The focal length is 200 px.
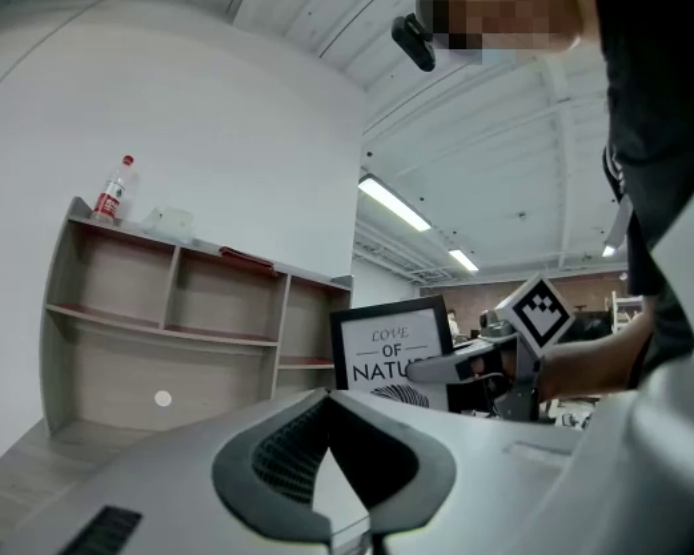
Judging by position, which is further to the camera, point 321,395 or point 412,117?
point 412,117

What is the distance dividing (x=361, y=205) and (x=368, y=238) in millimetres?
906

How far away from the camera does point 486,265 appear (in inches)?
165.11

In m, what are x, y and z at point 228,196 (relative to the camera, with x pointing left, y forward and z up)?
(0.398, 0.596, 0.287)

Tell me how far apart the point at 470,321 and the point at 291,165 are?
4781 mm

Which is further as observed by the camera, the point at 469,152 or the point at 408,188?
the point at 408,188

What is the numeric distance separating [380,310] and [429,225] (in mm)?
2467

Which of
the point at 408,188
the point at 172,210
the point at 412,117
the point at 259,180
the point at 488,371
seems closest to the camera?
the point at 488,371

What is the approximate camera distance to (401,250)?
385.5cm

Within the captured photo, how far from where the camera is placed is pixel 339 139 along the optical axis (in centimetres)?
99.8

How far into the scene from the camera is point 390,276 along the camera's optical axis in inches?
182.92

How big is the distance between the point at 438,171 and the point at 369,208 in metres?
1.09

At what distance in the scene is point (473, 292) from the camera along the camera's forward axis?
4.38m

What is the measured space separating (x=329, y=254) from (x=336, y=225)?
148 millimetres

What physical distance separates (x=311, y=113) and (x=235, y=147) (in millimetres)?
509

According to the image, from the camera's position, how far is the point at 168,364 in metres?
0.42

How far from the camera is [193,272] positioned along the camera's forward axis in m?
0.51

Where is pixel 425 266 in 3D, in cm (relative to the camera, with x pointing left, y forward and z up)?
(-174.7, 440.2, 24.7)

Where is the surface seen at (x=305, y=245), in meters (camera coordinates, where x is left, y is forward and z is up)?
(0.161, 0.780, 0.128)

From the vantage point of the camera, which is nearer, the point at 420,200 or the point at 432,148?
the point at 432,148

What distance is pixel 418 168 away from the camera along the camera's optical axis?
2.09m

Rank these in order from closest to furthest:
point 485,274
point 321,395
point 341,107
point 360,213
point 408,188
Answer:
point 321,395, point 341,107, point 408,188, point 360,213, point 485,274

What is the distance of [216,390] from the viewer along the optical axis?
1.623 ft
